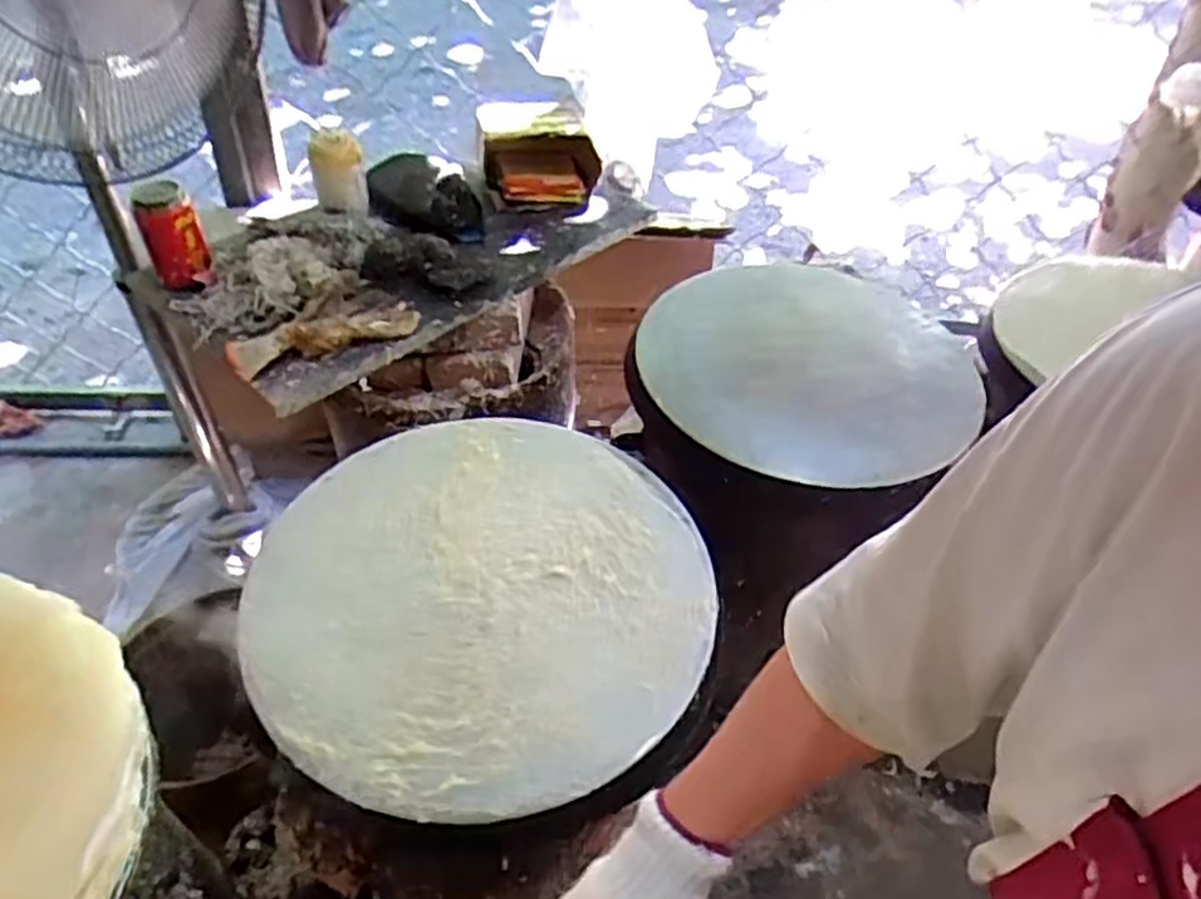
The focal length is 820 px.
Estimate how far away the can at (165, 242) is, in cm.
95.7
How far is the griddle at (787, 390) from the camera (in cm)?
97.7
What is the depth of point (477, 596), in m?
0.683
